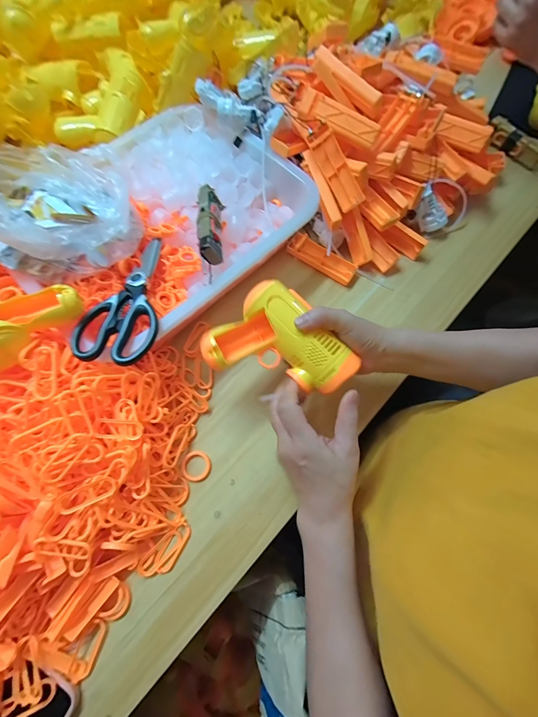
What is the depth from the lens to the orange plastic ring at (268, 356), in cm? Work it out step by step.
Edge pixels: (261, 366), (278, 353)
Actual size across the view ≈ 2.4 cm
Size in the image = √((278 − 261)² + (366 − 353)²) = 21 px
Focal length ≈ 300 px
Distance from the camera = focal length × actual size ÷ size in the image = 300 × 2.4 ÷ 21 = 34.3 cm
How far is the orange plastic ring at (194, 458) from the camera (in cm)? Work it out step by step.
Edge pixels: (197, 450), (197, 483)
Actual size across the view ≈ 4.0 cm
Size in the image = 483 − 450 = 33 px
Distance from the camera = focal length × actual size ÷ size in the image = 300 × 4.0 ÷ 33 = 36.4 cm
